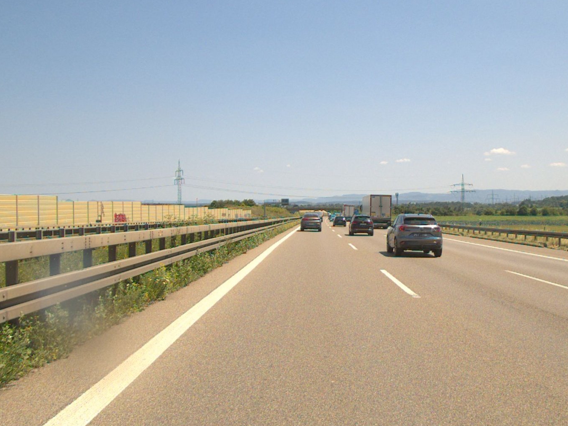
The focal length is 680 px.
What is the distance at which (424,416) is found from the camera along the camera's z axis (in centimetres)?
518

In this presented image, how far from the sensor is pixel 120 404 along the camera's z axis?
5561 mm

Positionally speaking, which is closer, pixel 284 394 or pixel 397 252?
pixel 284 394

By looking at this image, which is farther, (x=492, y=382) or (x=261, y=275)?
(x=261, y=275)

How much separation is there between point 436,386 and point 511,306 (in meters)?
5.90

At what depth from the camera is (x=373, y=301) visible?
12.0 m

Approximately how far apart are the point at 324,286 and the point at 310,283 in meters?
0.62

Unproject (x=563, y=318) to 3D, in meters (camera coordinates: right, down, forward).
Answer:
(4.21, 1.52, 10.01)

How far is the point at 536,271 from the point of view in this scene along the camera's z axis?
1863 cm

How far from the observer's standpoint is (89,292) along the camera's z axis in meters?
9.24

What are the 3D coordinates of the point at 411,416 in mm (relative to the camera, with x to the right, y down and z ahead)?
(976, 1481, 5135)

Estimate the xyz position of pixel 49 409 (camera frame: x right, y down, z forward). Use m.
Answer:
(-1.81, 1.45, 5.40)

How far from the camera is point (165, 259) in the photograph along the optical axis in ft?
46.9

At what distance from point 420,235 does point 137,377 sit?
18684 millimetres

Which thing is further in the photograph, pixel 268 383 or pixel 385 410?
pixel 268 383

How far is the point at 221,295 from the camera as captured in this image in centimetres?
1283

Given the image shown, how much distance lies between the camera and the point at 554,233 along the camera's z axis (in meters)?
35.9

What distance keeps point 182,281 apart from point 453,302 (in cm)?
588

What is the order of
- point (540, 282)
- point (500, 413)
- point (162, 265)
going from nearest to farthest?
1. point (500, 413)
2. point (162, 265)
3. point (540, 282)

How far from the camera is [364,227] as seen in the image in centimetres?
5122

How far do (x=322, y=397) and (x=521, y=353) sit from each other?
2.91 metres

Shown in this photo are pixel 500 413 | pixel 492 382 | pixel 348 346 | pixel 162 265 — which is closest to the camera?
pixel 500 413

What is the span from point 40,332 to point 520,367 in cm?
505
